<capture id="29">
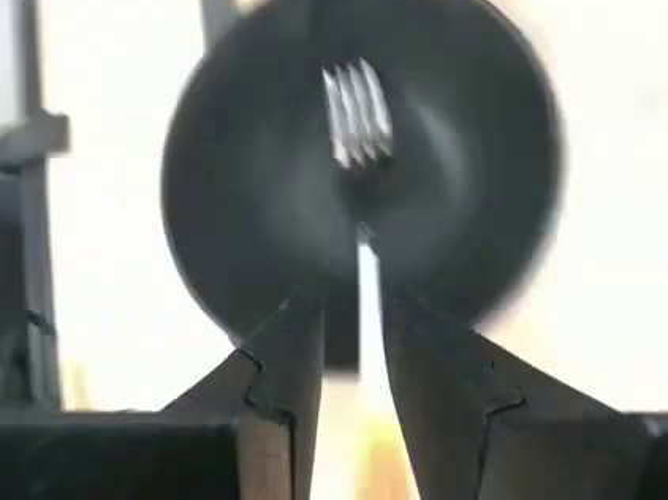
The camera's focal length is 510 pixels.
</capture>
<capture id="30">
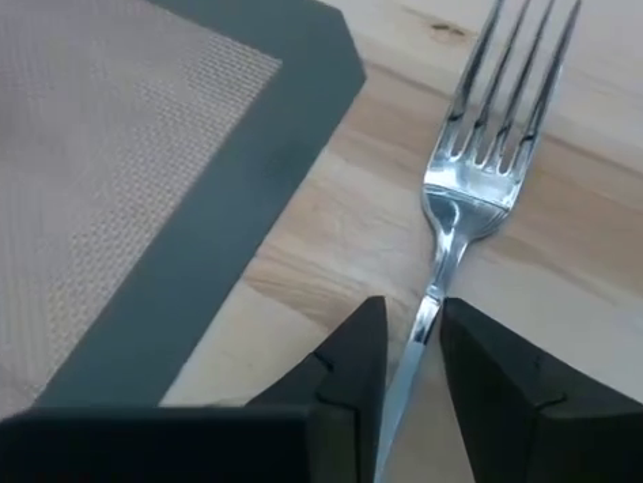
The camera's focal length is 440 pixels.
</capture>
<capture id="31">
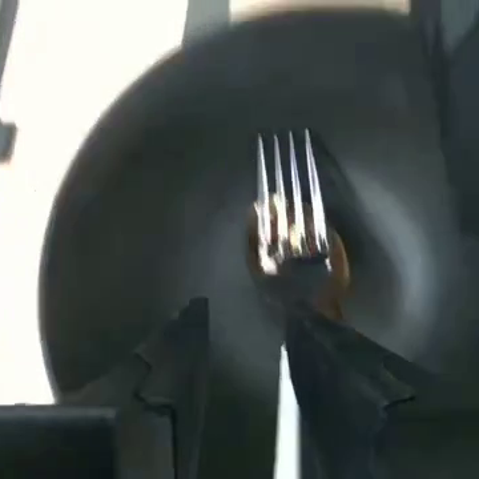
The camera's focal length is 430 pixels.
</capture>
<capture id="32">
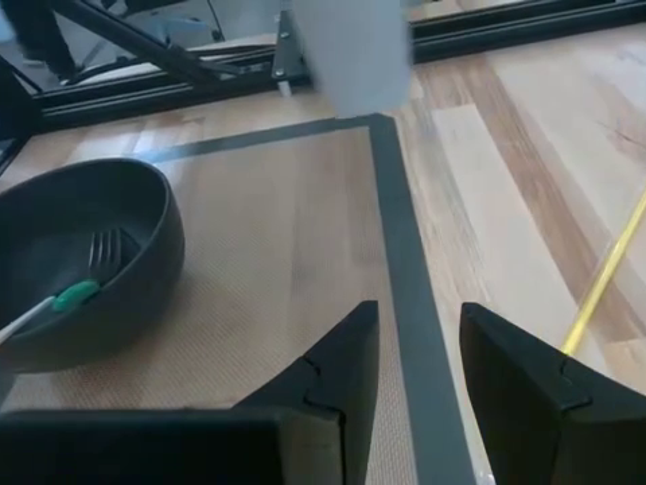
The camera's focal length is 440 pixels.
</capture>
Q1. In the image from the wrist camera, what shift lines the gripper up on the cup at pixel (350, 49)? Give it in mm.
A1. 29 millimeters to the left, 74 millimeters up

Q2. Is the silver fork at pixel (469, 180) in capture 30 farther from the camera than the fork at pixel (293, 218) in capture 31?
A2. No

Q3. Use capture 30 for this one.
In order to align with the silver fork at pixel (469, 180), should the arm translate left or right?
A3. Right

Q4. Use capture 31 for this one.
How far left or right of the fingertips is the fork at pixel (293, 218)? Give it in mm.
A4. 21 millimeters to the right

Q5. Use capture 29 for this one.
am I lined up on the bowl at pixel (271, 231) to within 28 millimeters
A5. No

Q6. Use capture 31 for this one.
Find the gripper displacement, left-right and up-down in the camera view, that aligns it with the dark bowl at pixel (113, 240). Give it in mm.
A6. 45 millimeters to the left, 2 millimeters up

